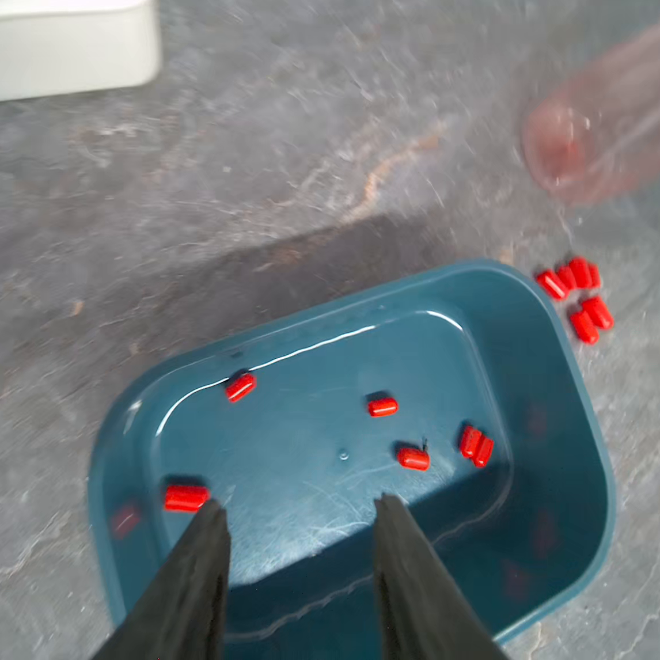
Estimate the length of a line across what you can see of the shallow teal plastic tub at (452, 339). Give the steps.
Real span ~ 24.4 cm
Opposite edges: (100, 561), (595, 419)
Apparent span = sqrt((595 - 100)**2 + (561 - 419)**2) = 515 px
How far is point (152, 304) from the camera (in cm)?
23.1
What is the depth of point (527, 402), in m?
0.238
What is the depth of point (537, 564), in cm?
20.5
